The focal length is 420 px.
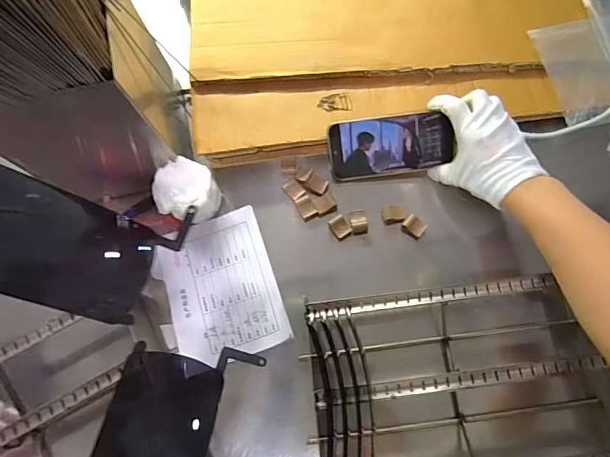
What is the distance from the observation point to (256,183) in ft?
3.024

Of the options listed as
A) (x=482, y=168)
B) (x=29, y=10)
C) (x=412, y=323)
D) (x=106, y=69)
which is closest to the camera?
(x=29, y=10)

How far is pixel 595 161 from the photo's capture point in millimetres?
546

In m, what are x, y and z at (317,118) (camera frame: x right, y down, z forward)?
(0.017, -0.143, 0.543)

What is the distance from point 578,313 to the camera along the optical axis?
1.161 ft

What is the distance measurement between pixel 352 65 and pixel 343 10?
0.287 ft

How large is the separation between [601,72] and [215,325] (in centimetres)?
59.5

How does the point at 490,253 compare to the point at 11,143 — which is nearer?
the point at 11,143

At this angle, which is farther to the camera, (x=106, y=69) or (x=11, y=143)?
(x=11, y=143)

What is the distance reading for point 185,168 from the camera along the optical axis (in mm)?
511

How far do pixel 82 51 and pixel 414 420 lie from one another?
19.37 inches

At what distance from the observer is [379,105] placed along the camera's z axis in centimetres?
54.7

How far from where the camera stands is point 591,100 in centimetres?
52.4

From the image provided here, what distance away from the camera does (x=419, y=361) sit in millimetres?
556

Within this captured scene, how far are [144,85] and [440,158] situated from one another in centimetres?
38.9

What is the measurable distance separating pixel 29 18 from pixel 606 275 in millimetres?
471

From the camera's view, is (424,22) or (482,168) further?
(424,22)

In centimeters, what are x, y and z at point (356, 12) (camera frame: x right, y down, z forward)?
(7.2, -29.9, 57.5)

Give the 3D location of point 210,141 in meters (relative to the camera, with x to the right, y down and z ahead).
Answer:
(-0.117, -0.110, 0.539)

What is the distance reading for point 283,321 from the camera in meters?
0.487

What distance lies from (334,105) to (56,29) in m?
0.320

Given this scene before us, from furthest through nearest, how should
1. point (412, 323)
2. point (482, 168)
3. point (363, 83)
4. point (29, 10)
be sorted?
point (363, 83) > point (412, 323) > point (482, 168) > point (29, 10)

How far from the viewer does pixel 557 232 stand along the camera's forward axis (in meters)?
0.371
